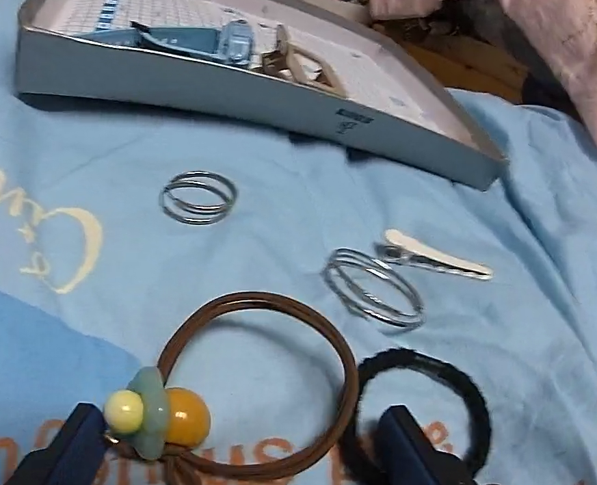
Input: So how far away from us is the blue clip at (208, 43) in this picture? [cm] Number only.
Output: 21.6
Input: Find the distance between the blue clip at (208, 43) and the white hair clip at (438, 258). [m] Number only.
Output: 0.167
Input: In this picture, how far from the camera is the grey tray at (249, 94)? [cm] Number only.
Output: 20.9
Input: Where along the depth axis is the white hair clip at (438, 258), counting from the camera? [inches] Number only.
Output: 7.8
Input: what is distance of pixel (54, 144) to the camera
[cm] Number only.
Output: 16.2
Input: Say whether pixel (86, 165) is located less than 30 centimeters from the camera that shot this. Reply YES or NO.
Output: YES
